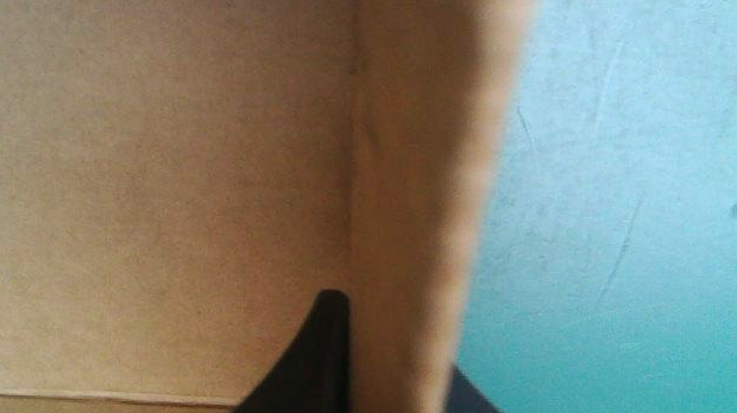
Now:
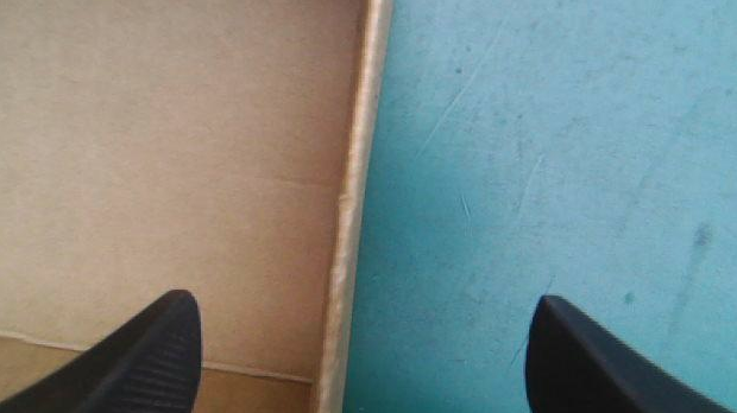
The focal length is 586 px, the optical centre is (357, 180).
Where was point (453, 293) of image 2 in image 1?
[518, 234]
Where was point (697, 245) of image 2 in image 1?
out of view
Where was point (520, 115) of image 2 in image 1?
out of view
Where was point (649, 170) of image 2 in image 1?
out of view
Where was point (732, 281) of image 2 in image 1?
out of view
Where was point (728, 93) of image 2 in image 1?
out of view
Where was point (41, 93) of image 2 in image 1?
out of view
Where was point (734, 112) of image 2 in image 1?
out of view
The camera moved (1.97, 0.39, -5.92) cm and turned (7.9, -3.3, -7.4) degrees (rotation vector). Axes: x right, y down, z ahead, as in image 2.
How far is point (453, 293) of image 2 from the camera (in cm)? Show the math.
In image 1: (518, 234)
Lens distortion: small
With the camera's turn undone = (518, 234) rotated by (-7.9, 3.3, 7.4) degrees = (545, 342)
Parallax in x = 545 - 453 = 92 px
Pixels from centre = 545 - 357 = 188 px
Depth = (focal length * move right - pixels from centre * move ahead) / parallax = (586 * 1.97 - 188 * (-5.92)) / 92 = (1154.42 - (-1112.96)) / 92 = 2267.38 / 92 = 24.6 cm
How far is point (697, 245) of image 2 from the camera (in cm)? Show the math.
In image 1: out of view, so can't triangulate
Depth by eye: about 23.8 cm
